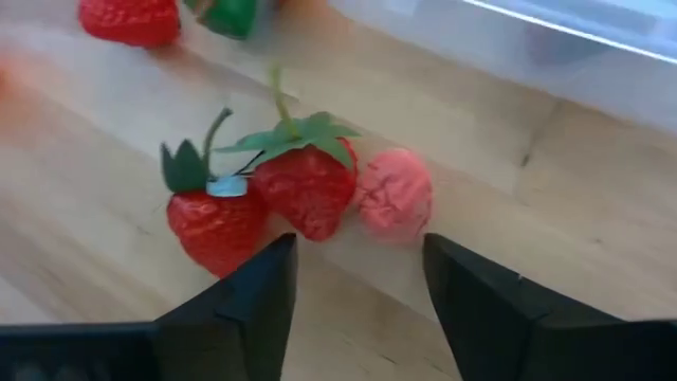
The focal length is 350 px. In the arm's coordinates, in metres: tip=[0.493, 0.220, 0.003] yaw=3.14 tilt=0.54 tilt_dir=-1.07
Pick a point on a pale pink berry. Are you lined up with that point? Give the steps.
Pale pink berry: pixel (395, 196)
Going straight down, the gripper lands at: (373, 249)
Error right in the image ≈ 0.009 m
Error up in the image ≈ 0.016 m
Image right, in the arm's axes = (cos(yaw), sin(yaw)) = (cos(3.14), sin(3.14)) = (-1.000, 0.002)
Image up, in the arm's axes = (-sin(yaw), cos(yaw)) = (-0.002, -1.000)
Move = error right * image right + error up * image up = 0.009 * (-1.000, 0.002) + 0.016 * (-0.002, -1.000) = (-0.009, -0.016) m
Goal = tip + move = (0.493, 0.220) + (-0.009, -0.016) = (0.484, 0.204) m
Distance to move = sqrt((-0.009)^2 + (-0.016)^2) = 0.018 m
Lined up (within 0.02 m)? 0.018 < 0.02, so yes
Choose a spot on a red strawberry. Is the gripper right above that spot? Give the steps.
Red strawberry: pixel (308, 187)
Going straight down, the gripper lands at: (373, 249)
Error right in the image ≈ -0.015 m
Error up in the image ≈ 0.018 m
Image right, in the arm's axes = (cos(yaw), sin(yaw)) = (cos(3.14), sin(3.14)) = (-1.000, 0.002)
Image up, in the arm's axes = (-sin(yaw), cos(yaw)) = (-0.002, -1.000)
Move = error right * image right + error up * image up = -0.015 * (-1.000, 0.002) + 0.018 * (-0.002, -1.000) = (0.015, -0.018) m
Goal = tip + move = (0.493, 0.220) + (0.015, -0.018) = (0.508, 0.202) m
Distance to move = sqrt(0.015^2 + (-0.018)^2) = 0.023 m
Lined up (within 0.02 m)? 0.023 >= 0.02, so no
